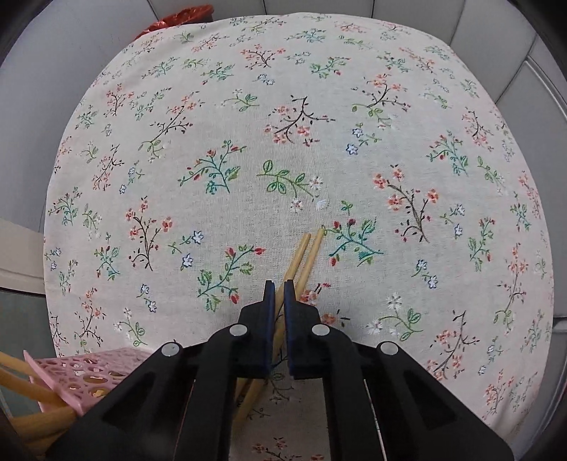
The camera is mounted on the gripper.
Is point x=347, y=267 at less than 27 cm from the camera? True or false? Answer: true
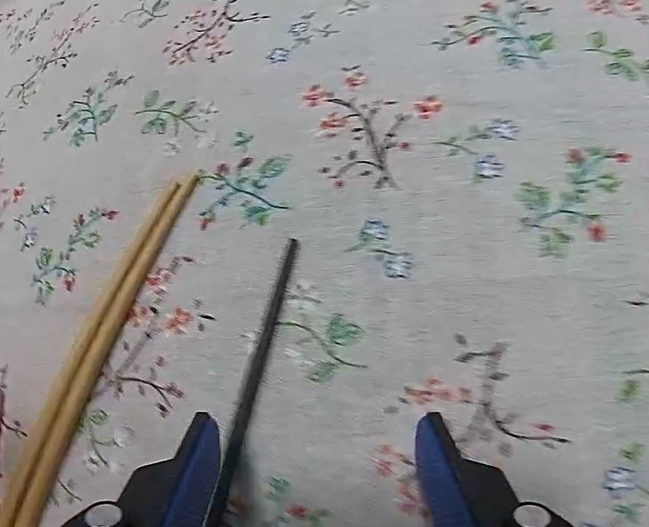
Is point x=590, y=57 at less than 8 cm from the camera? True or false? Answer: false
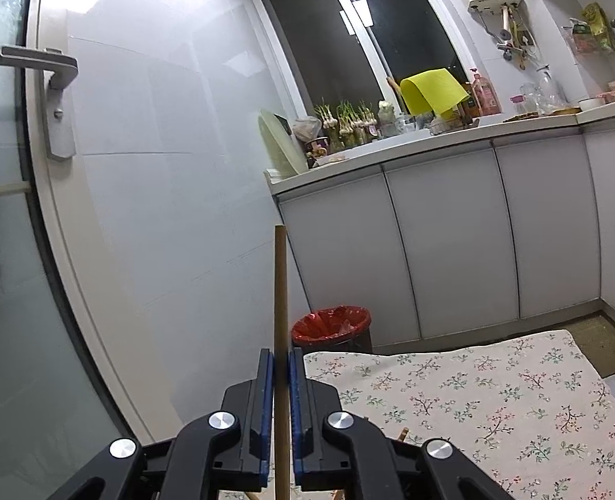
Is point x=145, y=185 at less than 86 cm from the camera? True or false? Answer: true
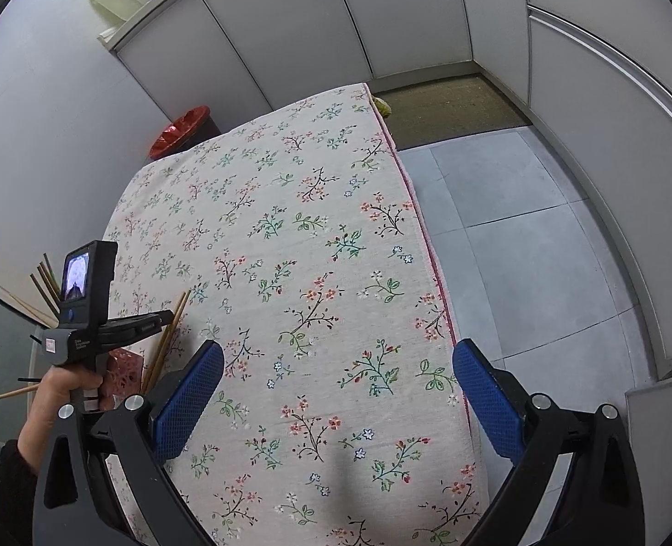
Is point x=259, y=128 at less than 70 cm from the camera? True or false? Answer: true
